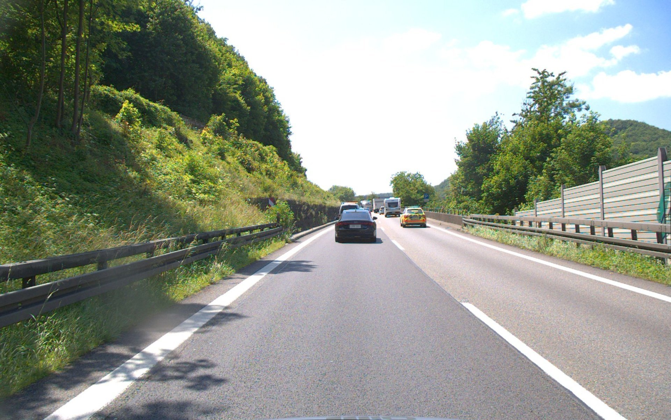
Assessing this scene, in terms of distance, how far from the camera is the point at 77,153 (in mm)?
18530

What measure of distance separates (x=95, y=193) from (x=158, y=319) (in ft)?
32.8

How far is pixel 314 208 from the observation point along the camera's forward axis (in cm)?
4635

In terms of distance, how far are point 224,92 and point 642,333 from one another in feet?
191

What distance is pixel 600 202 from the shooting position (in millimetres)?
20317

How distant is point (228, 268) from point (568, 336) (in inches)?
315

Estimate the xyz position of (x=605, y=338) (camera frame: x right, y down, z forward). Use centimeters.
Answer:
(321, 152, 684)

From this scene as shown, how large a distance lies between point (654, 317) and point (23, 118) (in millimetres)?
19334

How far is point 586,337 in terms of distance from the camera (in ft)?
22.6

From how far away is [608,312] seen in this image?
28.0 ft

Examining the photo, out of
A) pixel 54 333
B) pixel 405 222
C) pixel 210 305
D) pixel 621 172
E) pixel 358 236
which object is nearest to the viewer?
pixel 54 333

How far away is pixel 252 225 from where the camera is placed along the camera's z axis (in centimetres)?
2326

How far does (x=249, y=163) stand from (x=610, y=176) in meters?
22.5

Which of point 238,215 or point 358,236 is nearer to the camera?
point 238,215

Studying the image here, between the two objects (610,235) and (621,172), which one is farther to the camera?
(621,172)

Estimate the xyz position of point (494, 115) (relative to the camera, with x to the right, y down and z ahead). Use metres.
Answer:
(20.64, -11.63, 75.74)

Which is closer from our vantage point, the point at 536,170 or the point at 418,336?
the point at 418,336

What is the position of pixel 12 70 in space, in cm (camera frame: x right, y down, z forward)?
(-1231, -485, 2111)

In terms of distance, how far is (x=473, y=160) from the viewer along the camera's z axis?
49.2 m

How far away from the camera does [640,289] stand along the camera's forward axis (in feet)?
35.9

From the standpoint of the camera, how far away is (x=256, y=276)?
41.5 feet

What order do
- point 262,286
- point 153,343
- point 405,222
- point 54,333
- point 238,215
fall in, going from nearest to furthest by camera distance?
point 54,333
point 153,343
point 262,286
point 238,215
point 405,222

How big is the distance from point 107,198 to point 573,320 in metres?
12.5
